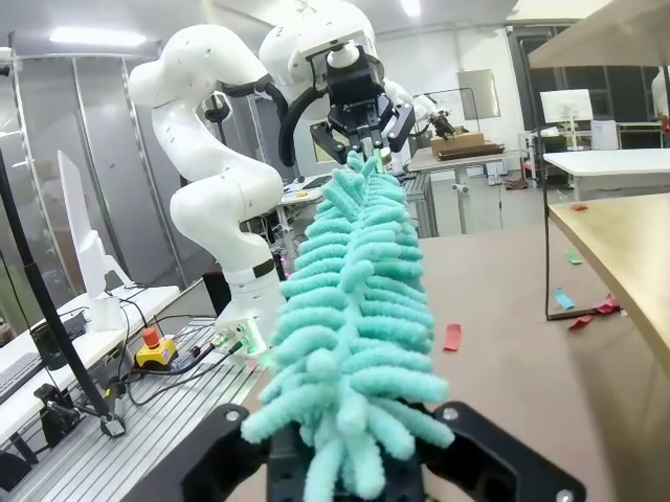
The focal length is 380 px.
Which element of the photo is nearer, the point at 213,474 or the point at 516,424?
the point at 213,474

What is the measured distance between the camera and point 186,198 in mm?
669

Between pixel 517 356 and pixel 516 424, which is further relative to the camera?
pixel 517 356

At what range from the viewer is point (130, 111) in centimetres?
365.5

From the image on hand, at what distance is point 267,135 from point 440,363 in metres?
5.780

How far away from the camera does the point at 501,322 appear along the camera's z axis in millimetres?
487

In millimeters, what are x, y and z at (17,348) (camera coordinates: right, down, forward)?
(-997, 271, 853)

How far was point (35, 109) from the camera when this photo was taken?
2473 millimetres

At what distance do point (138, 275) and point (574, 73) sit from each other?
23.417 feet

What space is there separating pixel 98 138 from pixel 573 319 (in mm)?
4263

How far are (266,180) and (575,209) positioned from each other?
58.6 cm

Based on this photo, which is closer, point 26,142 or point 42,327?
point 42,327

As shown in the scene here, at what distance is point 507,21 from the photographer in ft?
15.532

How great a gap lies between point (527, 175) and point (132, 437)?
5649 mm

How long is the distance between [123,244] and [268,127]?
3091 millimetres

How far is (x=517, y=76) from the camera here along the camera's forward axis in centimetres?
519.9

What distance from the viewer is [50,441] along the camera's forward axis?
23.09 inches

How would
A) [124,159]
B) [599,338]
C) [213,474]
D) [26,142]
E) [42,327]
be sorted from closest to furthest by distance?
[213,474]
[599,338]
[42,327]
[26,142]
[124,159]

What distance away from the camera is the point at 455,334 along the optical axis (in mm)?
487

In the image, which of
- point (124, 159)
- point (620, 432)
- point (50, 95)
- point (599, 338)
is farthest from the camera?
point (124, 159)

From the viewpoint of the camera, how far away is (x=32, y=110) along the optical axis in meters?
2.451

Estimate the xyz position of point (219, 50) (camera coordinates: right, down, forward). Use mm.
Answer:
(-219, -399, 610)

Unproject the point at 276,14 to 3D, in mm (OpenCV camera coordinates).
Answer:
(-692, -2940, 3752)
